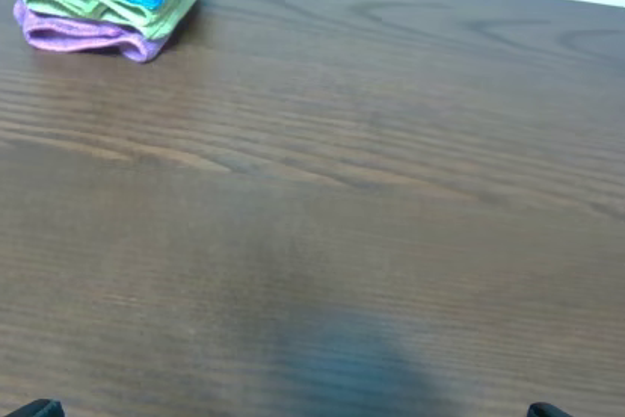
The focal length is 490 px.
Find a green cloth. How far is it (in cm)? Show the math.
Location: (71, 3)
Edge pixels: (30, 10), (187, 10)
Size in pixels = 187 - 30 = 157 px
Real size ≈ 11.1 cm
Depth = focal length × real size / size in pixels = 490 × 11.1 / 157 = 34.6 cm
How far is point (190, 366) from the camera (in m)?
0.22
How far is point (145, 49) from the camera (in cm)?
36.1
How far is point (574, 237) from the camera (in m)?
0.30
